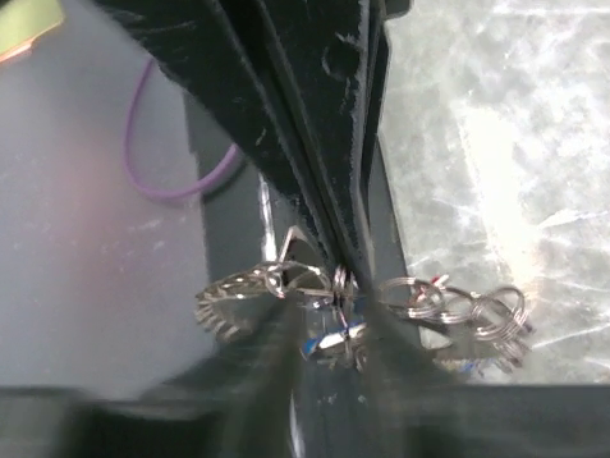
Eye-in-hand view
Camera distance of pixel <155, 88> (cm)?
Pixel <155, 88> lies at roughly 48.6 centimeters from the camera.
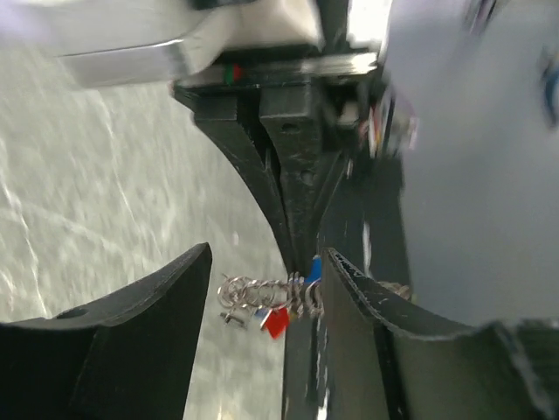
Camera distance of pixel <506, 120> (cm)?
Pixel <506, 120> lies at roughly 51.5 centimeters from the camera.
